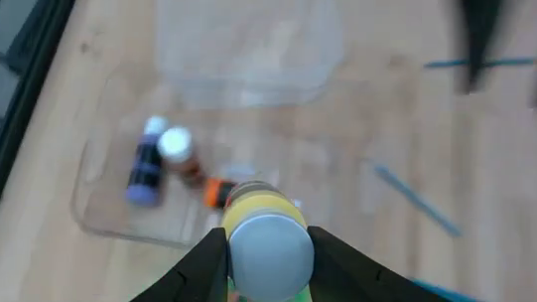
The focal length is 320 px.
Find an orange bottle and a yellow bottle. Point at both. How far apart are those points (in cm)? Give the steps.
Orange bottle: at (218, 191), depth ≈ 34.4 cm
Yellow bottle: at (263, 238), depth ≈ 9.8 cm
Difference in the image plane ≈ 2.6 cm
Depth difference = 34.4 - 9.8 = 24.6 cm
Distance = √(difference in the image plane² + depth difference²) = √(2.6² + 24.6²) = 24.7 cm
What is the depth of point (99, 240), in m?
0.38
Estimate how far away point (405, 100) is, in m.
0.40
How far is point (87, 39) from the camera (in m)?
0.46
